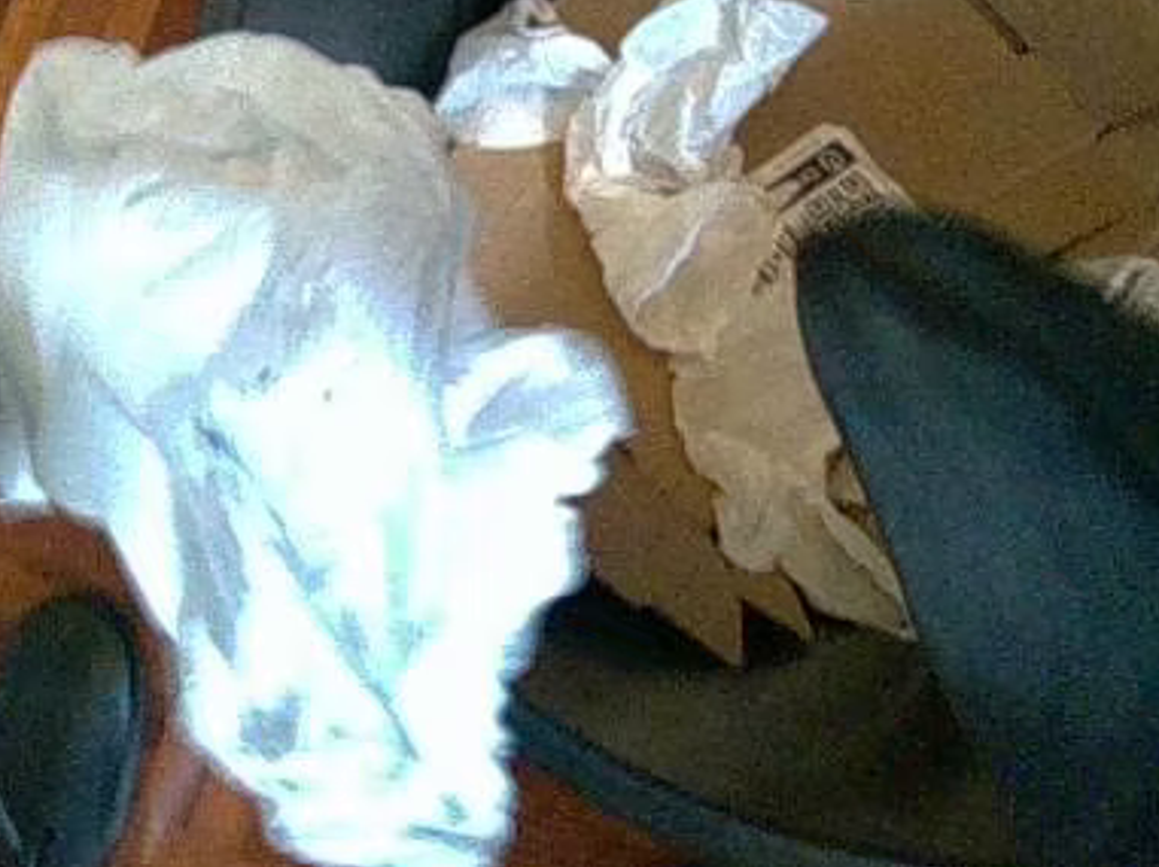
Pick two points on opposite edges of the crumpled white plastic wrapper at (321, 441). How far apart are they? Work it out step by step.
True span: about 6.8 cm
Edges: (26, 67), (512, 684)
Span in the image = sqrt((512 - 26)^2 + (684 - 67)^2) = 785 px
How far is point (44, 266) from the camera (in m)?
0.092
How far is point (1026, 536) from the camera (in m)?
0.075
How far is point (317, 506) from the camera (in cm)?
9.0
